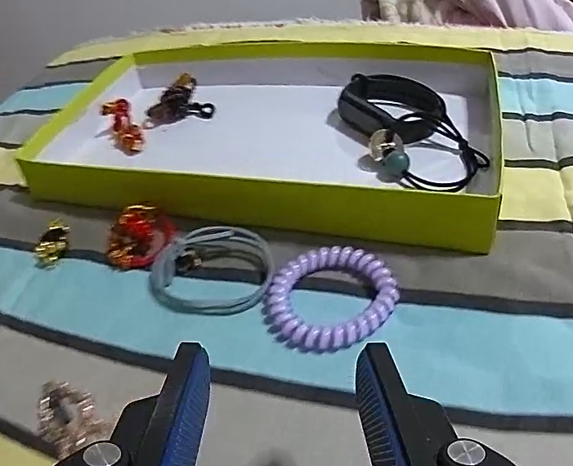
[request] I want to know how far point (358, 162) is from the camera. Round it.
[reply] It's roughly 0.27 meters from the lens.
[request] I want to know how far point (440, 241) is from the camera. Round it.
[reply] It's roughly 0.22 meters from the lens.
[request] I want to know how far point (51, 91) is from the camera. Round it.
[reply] It's roughly 0.43 meters from the lens.
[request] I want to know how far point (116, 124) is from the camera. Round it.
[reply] It's roughly 0.33 meters from the lens.
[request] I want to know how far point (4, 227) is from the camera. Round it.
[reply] It's roughly 0.28 meters from the lens.
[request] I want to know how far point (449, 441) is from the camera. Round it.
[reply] It's roughly 0.08 meters from the lens.
